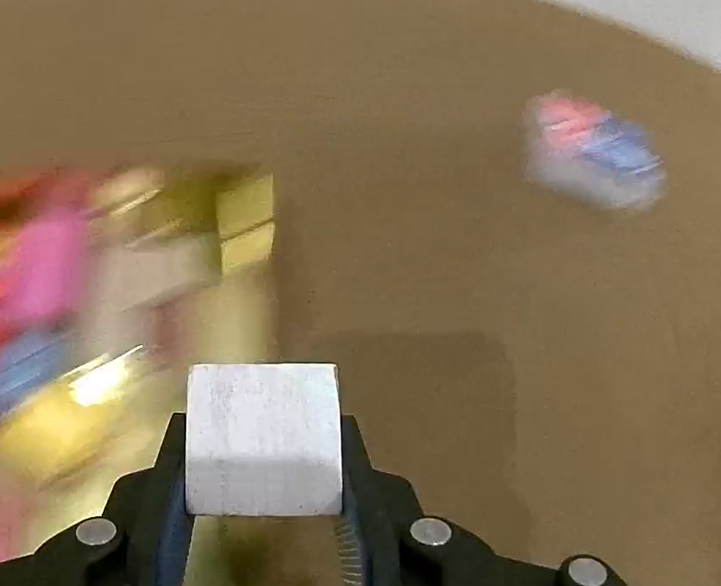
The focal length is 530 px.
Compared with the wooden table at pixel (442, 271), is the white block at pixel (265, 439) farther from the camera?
no
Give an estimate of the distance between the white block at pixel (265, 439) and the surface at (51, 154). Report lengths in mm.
I get 251 mm.
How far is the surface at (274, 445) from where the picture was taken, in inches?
Depth: 4 in.
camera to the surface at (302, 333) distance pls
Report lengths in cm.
Looks like 24 cm.
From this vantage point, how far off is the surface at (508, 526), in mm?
That's 223 mm.
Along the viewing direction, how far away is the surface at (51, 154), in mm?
261 mm, roughly.
